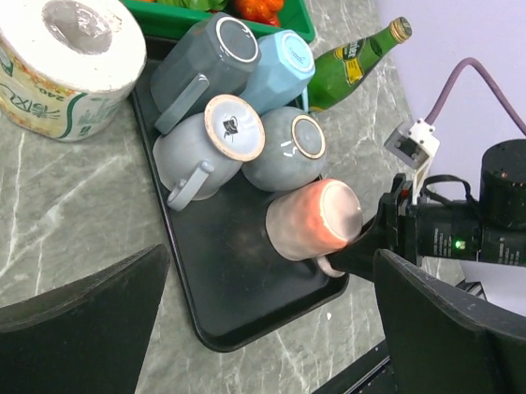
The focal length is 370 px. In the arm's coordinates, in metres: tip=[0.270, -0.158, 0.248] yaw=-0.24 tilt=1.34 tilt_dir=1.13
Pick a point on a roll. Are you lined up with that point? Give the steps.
Roll: pixel (56, 59)
Going straight down, the gripper lands at: (104, 309)
Offset right in the picture ≈ -0.088 m
Offset up in the picture ≈ 0.152 m
Picture right, in the arm's axes = (cos(yaw), sin(yaw)) = (cos(-0.24), sin(-0.24)) = (0.971, -0.238)
Picture up, in the arm's axes = (-sin(yaw), cos(yaw)) = (0.238, 0.971)
Move = offset right * picture right + offset up * picture up = -0.088 * (0.971, -0.238) + 0.152 * (0.238, 0.971) = (-0.049, 0.169) m
New position = tip + move = (0.270, -0.158) + (-0.049, 0.169) = (0.221, 0.011) m
Distance to move = sqrt((-0.049)^2 + 0.169^2) = 0.176 m
Lined up (within 0.02 m)? 0.176 >= 0.02, so no
